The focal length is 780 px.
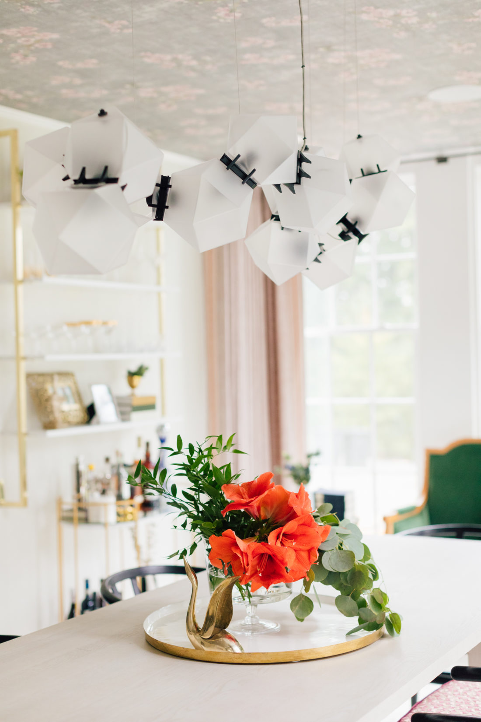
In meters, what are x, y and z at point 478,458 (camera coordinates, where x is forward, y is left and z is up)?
(4.42, -1.34, -0.55)

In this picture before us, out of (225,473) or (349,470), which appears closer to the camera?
(225,473)

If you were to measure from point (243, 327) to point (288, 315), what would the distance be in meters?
0.34

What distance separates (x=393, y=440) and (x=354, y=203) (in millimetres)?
3209

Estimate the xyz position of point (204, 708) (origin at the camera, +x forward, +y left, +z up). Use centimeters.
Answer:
(148, 7, -66)

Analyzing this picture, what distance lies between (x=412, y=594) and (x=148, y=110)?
8.70 feet

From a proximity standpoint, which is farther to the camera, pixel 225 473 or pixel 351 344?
pixel 351 344

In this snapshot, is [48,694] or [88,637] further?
[88,637]

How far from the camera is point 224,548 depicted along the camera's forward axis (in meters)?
1.71

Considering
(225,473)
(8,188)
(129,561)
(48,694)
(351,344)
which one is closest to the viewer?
(48,694)

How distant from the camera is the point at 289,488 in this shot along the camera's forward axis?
527 cm

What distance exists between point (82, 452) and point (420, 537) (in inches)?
77.4

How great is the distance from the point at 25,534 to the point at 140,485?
2.17 m

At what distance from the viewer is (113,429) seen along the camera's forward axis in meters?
4.10

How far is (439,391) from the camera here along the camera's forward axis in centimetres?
487

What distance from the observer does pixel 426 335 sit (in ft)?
16.1

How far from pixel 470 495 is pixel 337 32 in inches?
103

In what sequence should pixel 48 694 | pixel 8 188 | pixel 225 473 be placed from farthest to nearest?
pixel 8 188 > pixel 225 473 > pixel 48 694

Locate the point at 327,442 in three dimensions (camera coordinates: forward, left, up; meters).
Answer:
(5.35, -0.60, -0.56)

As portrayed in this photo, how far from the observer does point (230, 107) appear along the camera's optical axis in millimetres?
3785

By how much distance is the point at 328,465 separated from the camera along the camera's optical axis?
538cm

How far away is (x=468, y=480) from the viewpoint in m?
4.39

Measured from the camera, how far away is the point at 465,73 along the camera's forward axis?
346 cm
